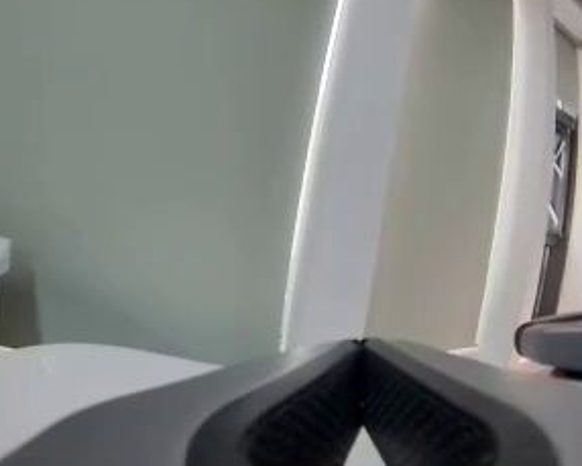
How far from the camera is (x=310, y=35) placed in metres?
0.954

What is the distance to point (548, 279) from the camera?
5.455ft

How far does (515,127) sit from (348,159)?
101.8cm

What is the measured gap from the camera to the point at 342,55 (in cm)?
88.7

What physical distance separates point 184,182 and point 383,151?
632 mm

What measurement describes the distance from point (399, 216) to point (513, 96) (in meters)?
0.949

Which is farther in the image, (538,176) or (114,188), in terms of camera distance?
(538,176)

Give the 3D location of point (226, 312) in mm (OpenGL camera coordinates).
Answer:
(-212, -260, -1018)

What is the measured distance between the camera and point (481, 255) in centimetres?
128.8

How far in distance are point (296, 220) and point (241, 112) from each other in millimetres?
397

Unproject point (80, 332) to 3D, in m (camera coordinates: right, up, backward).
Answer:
(-0.656, -0.316, -0.887)

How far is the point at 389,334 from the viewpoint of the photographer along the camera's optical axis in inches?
47.41

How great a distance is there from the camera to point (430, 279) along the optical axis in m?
1.221

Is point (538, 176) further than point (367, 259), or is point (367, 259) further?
point (538, 176)

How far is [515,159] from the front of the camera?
47.55 inches

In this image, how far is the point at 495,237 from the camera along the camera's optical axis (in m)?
1.299

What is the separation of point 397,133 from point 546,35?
3.446 ft

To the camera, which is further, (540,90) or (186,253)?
(540,90)

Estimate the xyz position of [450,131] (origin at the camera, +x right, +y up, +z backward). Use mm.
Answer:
(675, 431, -1139)

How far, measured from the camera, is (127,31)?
799mm

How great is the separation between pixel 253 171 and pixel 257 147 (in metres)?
0.080
